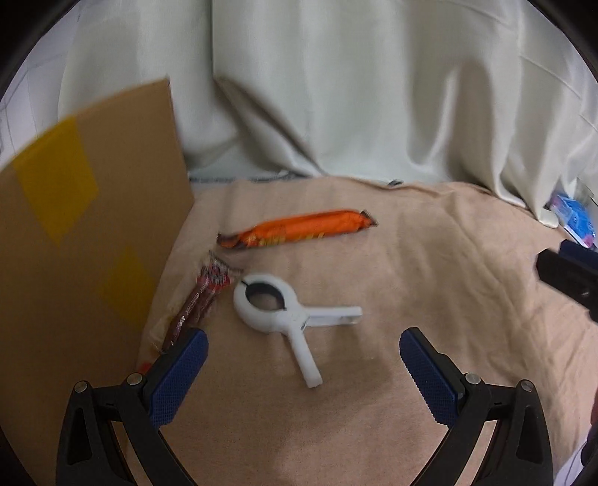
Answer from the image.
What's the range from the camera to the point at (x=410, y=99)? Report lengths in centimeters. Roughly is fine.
24 centimeters
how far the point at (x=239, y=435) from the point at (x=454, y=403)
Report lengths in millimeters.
120 millimeters
